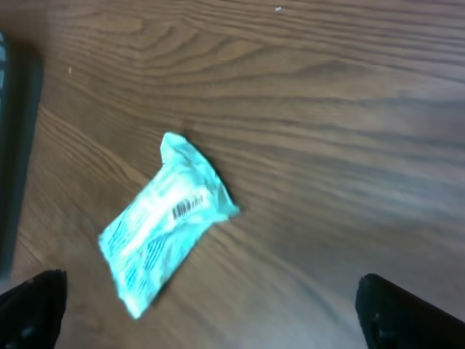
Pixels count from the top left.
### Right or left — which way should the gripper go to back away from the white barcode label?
Right

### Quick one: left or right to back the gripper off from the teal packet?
Right

